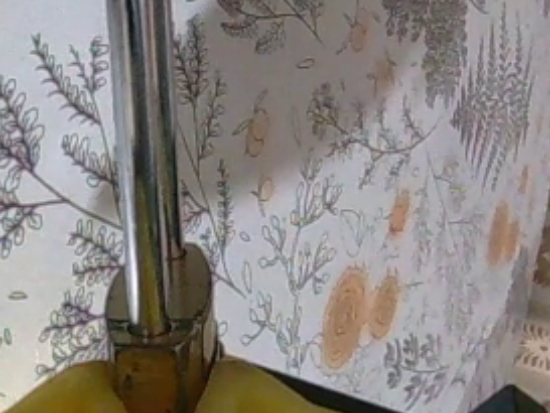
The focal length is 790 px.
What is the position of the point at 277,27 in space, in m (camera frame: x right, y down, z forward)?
(0.000, -0.050, 0.219)

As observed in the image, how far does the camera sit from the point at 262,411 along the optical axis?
8.3 cm

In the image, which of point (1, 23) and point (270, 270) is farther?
point (270, 270)

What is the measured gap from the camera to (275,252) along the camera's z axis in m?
0.243

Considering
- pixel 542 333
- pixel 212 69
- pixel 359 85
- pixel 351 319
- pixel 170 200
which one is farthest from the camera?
pixel 542 333

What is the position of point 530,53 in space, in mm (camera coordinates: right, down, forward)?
(152, -93, 492)

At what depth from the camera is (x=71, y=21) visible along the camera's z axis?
0.484 ft

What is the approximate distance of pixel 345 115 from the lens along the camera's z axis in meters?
0.271

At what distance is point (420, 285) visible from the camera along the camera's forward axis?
1.236 feet

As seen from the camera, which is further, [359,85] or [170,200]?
[359,85]

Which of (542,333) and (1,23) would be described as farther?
(542,333)

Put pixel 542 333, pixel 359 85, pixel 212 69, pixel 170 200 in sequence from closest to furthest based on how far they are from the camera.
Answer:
1. pixel 170 200
2. pixel 212 69
3. pixel 359 85
4. pixel 542 333

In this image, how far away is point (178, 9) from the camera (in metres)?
0.177

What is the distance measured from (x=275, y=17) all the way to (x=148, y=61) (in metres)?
0.148

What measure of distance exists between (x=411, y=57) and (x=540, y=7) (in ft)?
0.713

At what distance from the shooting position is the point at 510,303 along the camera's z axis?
0.559 metres

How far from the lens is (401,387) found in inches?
14.91

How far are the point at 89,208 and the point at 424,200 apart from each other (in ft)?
0.723

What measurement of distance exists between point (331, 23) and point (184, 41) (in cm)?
8.0

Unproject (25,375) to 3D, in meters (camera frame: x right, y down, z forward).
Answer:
(-0.050, 0.034, 0.156)

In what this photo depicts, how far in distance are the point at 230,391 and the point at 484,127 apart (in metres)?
0.361

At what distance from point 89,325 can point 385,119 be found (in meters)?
0.166

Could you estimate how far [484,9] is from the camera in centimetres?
39.3
